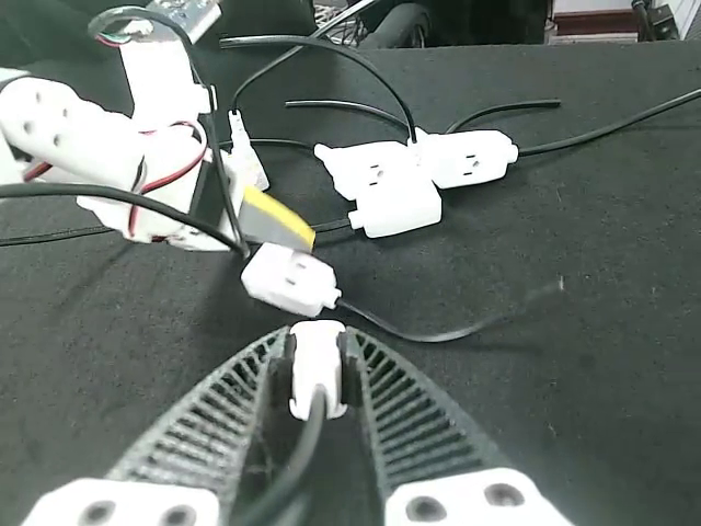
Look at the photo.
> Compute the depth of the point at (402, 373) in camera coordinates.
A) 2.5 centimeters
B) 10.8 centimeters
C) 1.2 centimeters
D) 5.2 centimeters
B
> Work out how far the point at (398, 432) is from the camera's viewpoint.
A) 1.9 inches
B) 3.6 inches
B
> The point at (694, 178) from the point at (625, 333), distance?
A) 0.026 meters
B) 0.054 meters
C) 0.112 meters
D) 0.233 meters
C
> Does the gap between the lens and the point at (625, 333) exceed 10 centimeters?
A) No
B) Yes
B
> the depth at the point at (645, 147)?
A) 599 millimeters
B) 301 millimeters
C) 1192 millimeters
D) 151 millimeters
B
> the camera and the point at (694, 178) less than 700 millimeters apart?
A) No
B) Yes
B
